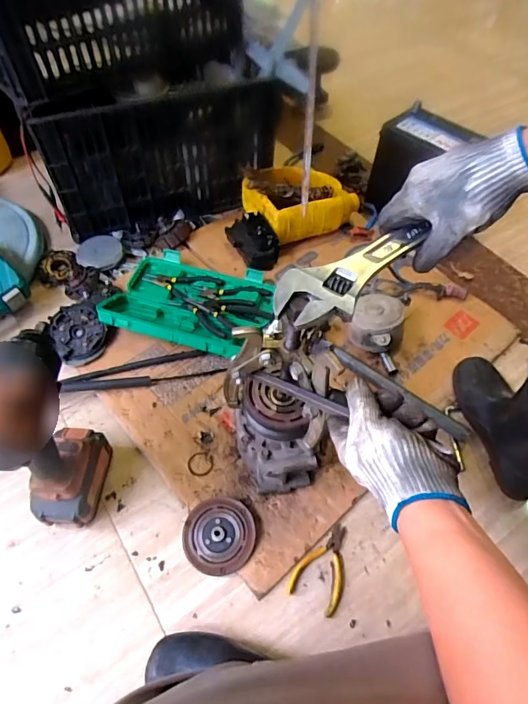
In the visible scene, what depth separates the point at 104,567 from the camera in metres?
0.62

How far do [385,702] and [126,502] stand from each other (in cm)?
51.7

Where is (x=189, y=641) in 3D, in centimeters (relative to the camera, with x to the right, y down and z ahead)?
(-9.0, 35.0, 53.7)

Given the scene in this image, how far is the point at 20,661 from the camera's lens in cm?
55.7

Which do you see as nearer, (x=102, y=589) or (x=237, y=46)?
(x=102, y=589)

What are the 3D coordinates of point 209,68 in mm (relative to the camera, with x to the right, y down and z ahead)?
(-116, -598, 940)

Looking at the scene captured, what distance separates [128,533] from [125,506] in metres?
0.04

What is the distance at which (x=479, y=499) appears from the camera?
0.70m

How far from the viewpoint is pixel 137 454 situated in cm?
70.8

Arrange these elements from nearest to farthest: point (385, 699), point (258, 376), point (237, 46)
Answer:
1. point (385, 699)
2. point (258, 376)
3. point (237, 46)

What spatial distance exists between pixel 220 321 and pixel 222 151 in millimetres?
408

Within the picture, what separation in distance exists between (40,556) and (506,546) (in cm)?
67.0

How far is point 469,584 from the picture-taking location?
269 mm

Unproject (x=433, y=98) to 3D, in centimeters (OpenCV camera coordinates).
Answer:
(58.1, -86.9, 152.4)

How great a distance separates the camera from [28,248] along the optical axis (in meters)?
0.89

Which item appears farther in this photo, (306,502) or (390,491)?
(306,502)

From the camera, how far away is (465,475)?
0.72 meters

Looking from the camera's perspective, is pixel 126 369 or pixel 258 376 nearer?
pixel 258 376

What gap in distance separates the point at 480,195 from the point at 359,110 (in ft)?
4.01

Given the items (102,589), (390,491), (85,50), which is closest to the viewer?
(390,491)

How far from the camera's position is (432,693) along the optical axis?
0.830 ft

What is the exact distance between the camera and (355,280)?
41.7 centimetres

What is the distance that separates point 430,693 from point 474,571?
7.2 cm
